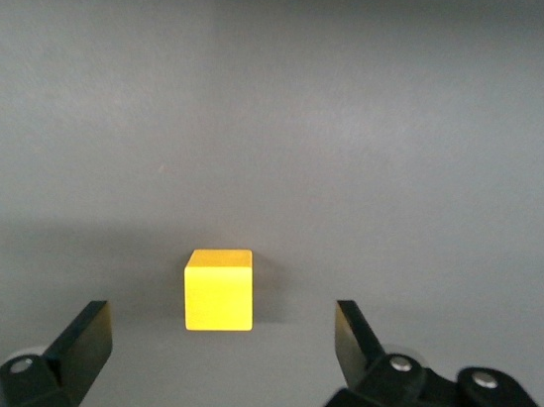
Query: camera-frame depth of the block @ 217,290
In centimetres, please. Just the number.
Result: 29
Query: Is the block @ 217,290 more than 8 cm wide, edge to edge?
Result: No
